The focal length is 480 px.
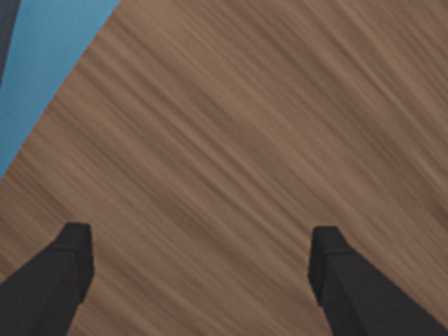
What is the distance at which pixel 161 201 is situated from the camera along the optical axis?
0.214 metres

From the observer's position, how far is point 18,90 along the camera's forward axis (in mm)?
200

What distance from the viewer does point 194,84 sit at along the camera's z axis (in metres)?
0.208

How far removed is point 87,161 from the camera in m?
0.208

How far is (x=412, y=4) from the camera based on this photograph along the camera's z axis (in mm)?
214

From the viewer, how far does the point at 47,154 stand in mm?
206

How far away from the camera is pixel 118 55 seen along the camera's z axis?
0.203 metres
